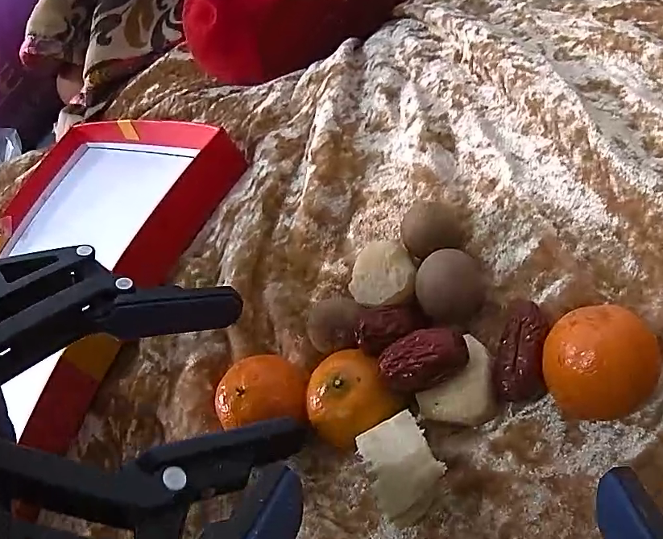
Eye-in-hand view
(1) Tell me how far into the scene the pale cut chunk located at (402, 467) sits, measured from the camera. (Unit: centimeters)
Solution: Approximately 12.7cm
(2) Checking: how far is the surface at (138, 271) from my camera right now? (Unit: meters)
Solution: Approximately 0.234m
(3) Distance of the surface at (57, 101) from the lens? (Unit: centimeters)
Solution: Approximately 55.1cm
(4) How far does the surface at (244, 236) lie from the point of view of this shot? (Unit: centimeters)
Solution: Approximately 22.4cm
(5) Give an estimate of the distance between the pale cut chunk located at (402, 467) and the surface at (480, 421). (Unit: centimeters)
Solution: Approximately 3.2cm
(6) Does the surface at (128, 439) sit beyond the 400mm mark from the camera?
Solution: No
